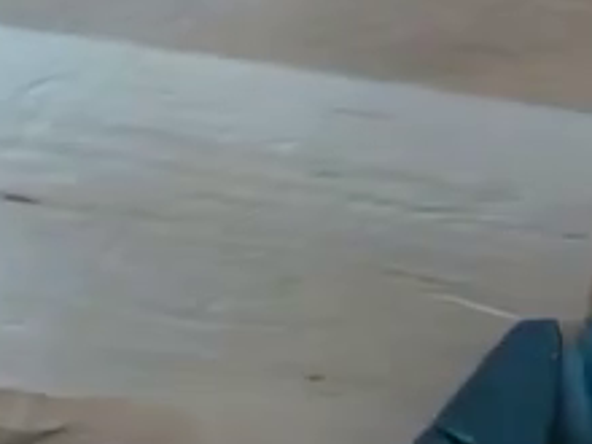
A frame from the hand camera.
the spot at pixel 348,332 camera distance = 0.103 m
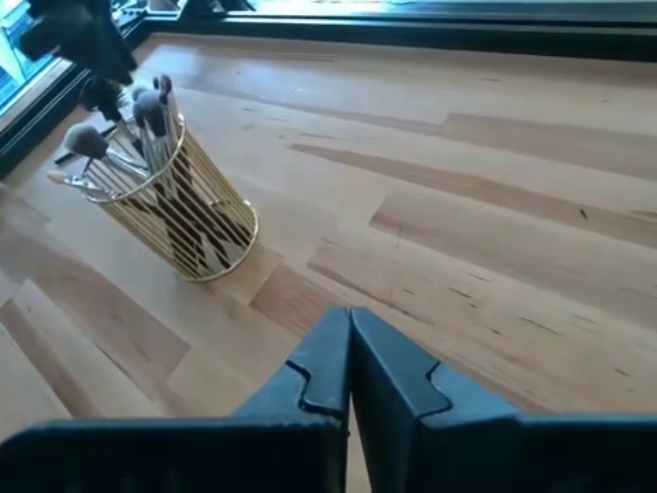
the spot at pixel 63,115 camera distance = 0.608 m
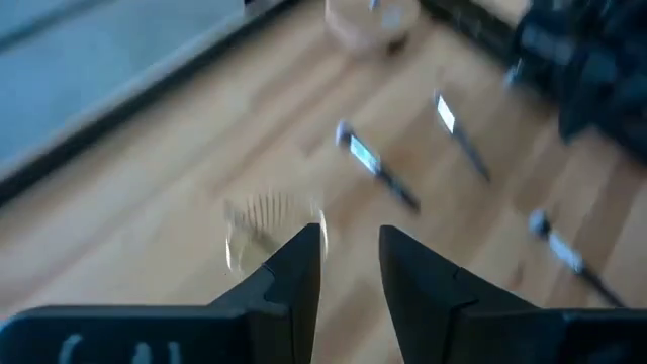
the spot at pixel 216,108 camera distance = 0.405 m
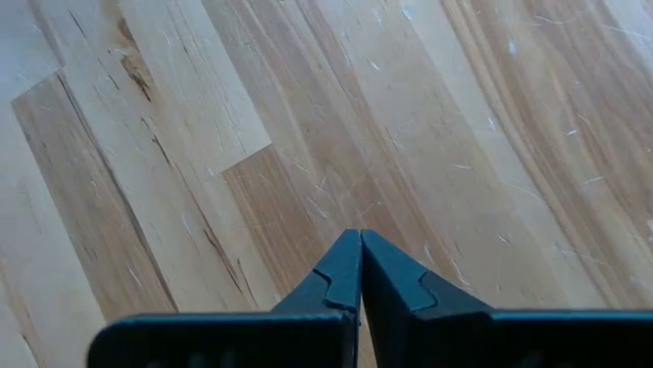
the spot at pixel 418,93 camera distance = 0.156 m
